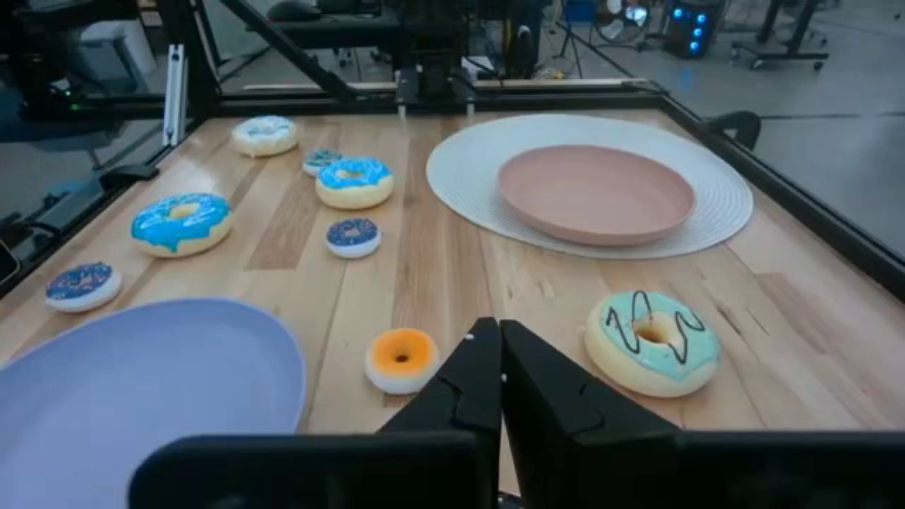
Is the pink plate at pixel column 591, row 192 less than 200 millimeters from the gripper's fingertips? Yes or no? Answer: no
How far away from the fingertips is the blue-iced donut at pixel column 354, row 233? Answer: 325 millimeters
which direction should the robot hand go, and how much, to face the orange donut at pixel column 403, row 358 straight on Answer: left by 43 millimeters and down by 111 millimeters
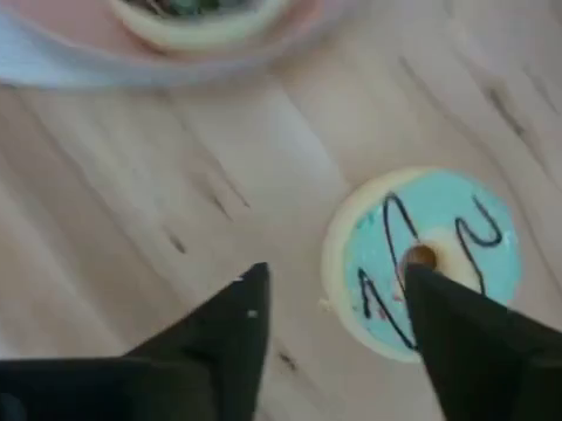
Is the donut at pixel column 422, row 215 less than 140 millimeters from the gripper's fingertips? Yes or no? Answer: yes
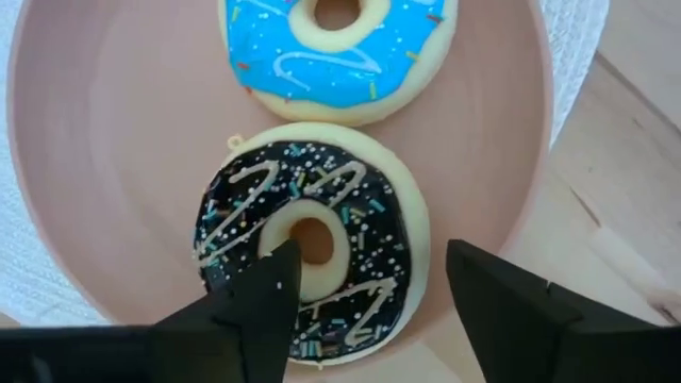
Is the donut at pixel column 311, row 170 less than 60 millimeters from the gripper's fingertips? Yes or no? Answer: yes
